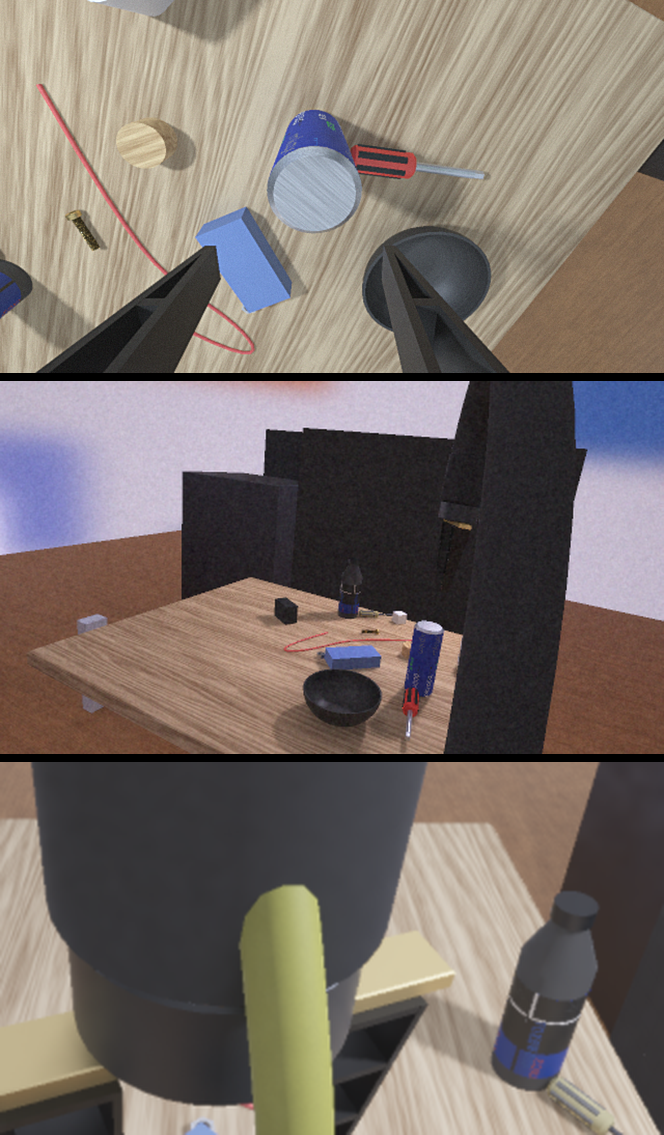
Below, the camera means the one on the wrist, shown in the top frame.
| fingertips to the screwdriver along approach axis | 18.6 cm |
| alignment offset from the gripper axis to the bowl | 13.2 cm to the right / 14.7 cm down |
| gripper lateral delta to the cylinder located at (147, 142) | 14.6 cm to the left |
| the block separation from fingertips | 23.1 cm |
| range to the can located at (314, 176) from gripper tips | 7.2 cm |
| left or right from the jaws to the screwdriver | Right |
